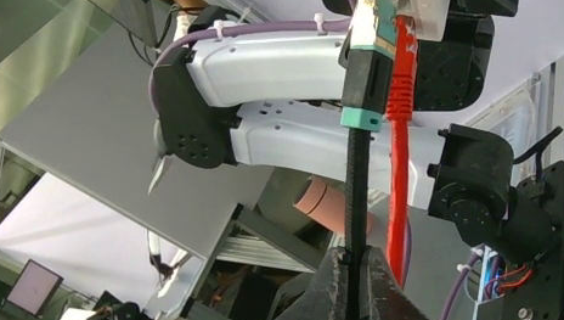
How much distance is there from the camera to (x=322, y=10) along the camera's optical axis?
775mm

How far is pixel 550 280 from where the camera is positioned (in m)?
0.45

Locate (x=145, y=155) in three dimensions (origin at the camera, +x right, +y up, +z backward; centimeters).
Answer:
(-57.5, 1.7, -236.8)

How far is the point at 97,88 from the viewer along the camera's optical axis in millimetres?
2400

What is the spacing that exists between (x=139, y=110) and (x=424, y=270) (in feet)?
6.43

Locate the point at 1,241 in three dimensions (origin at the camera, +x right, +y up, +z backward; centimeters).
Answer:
(-155.6, -46.5, -317.2)

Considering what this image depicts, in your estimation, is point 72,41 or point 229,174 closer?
point 229,174

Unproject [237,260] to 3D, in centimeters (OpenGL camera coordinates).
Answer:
(-20.6, -49.0, -257.7)

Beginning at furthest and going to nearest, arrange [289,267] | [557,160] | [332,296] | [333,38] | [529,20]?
[289,267], [529,20], [557,160], [333,38], [332,296]

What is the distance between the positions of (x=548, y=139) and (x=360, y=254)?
505 millimetres

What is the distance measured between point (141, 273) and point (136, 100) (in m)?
1.29

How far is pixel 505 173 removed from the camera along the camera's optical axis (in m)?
0.45

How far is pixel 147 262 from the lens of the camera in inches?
130.94

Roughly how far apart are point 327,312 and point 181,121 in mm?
423

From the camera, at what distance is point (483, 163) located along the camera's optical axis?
1.465ft

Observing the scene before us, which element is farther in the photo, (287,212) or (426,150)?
(287,212)

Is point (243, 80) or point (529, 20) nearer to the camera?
point (243, 80)

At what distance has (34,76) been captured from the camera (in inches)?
159.33

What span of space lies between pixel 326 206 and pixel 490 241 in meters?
0.43

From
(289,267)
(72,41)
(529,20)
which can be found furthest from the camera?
(72,41)

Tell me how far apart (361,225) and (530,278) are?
1.351ft

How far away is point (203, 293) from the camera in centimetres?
231.9

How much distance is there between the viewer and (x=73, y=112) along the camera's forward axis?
2.32 meters
